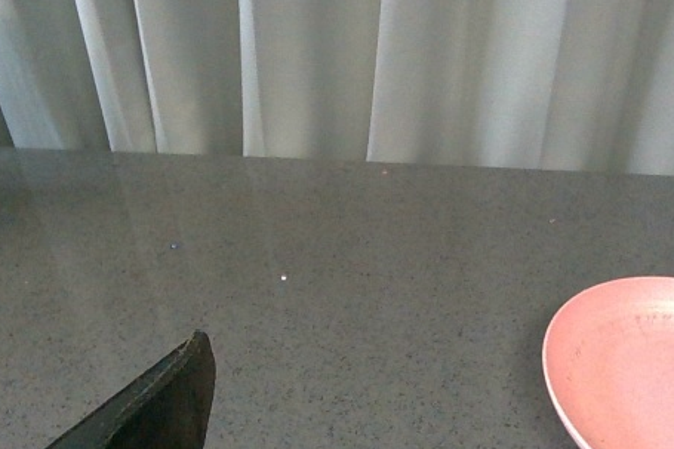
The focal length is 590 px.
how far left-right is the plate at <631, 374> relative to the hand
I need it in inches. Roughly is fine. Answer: 6 inches to the right
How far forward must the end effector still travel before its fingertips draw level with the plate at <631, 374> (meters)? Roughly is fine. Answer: 0.24 meters
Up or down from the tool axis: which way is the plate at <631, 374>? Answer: down
